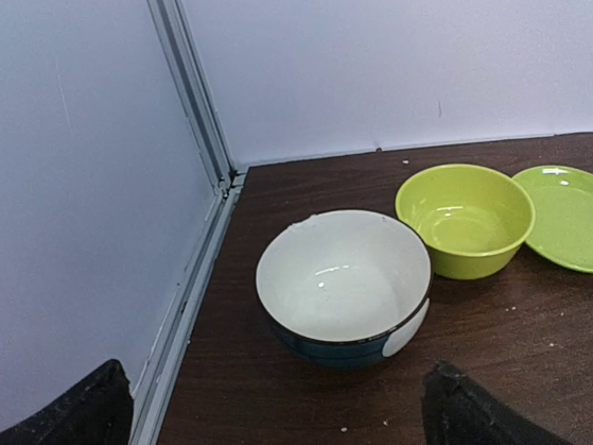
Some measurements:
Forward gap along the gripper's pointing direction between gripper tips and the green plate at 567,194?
8.1 in.

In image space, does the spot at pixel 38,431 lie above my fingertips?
No.

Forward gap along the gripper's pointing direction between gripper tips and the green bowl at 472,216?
7.7 in.

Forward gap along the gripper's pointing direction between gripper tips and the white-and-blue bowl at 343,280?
5.7 in.

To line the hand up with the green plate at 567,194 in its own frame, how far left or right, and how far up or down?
Right 12.1 in and down 1.0 in.

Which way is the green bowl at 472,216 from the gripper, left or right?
Right.

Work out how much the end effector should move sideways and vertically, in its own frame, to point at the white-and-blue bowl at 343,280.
Right 1.9 in and down 2.8 in.

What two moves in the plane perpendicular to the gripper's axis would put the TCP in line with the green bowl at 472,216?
Right 6.9 in and down 1.7 in.

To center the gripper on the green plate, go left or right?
Right.

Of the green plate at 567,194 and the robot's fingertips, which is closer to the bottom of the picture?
The robot's fingertips.

